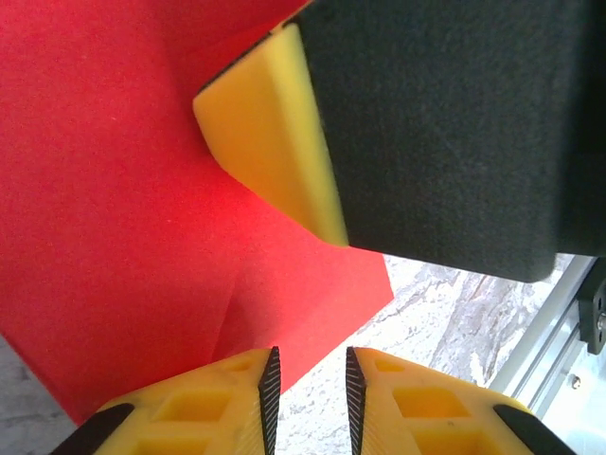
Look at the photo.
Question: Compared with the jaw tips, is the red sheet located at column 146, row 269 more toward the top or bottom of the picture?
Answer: top

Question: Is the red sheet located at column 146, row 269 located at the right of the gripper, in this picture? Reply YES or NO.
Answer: NO

